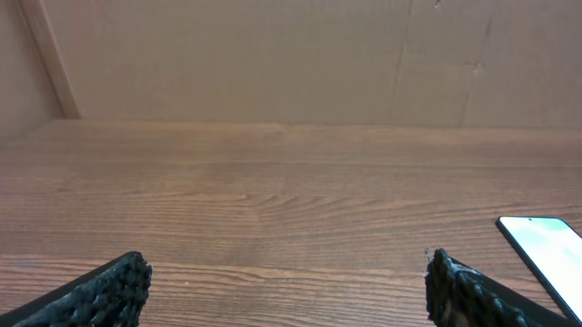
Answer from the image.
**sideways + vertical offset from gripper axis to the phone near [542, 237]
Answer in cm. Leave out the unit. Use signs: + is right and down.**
(28.0, 14.5)

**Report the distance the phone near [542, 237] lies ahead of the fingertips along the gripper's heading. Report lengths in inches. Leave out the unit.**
7.4

